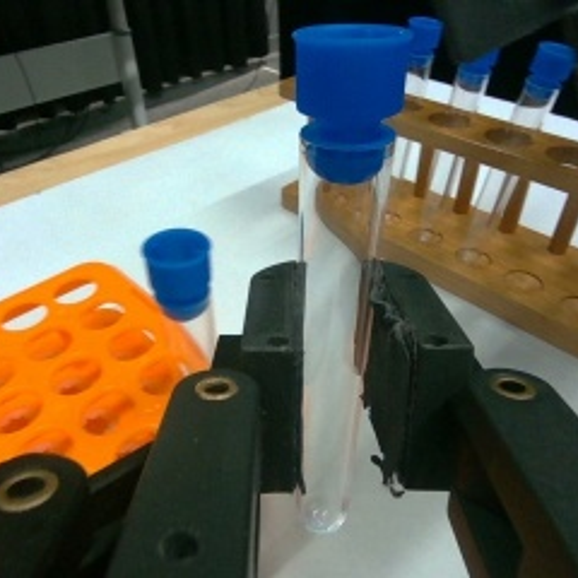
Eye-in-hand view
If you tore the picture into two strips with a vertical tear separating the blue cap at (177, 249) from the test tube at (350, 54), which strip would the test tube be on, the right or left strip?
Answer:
Right.
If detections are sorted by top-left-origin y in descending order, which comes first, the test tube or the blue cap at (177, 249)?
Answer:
The blue cap.
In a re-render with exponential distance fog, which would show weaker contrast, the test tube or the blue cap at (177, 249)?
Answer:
The blue cap.
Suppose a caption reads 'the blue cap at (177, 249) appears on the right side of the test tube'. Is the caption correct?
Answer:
No.
